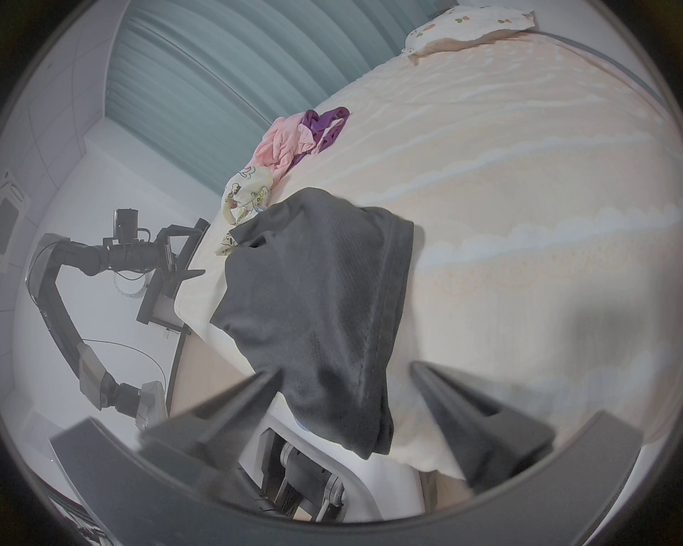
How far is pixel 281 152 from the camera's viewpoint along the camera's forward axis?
0.395 m

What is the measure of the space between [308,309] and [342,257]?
2.01 inches

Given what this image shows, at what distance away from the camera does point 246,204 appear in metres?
0.330

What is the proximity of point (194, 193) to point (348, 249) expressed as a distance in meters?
3.057

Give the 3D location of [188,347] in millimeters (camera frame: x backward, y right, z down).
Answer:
(-1977, -2095, 1018)

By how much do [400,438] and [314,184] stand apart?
0.312 meters

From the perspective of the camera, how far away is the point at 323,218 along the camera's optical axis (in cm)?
16.6

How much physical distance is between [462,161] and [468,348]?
5.50 inches

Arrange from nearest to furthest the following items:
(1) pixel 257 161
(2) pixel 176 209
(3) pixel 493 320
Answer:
(3) pixel 493 320 < (1) pixel 257 161 < (2) pixel 176 209

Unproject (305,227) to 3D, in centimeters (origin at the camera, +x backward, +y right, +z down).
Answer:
(-19.1, -3.8, -4.9)

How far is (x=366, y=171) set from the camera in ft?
0.651

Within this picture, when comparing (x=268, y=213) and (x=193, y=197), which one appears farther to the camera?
(x=193, y=197)

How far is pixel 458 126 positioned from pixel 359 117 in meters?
0.261

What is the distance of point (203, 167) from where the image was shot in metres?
1.870

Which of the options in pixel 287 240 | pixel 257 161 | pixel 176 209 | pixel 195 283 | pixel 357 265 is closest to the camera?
pixel 357 265

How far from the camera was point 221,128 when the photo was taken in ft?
4.538

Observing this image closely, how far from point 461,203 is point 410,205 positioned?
4.0 centimetres

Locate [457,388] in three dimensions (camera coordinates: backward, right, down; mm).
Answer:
(-71, 56, 56)

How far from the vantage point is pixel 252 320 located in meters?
0.206

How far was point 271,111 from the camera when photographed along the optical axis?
1.254 m

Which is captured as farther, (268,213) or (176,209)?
(176,209)

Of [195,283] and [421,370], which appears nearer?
[421,370]

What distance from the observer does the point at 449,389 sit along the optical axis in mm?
71
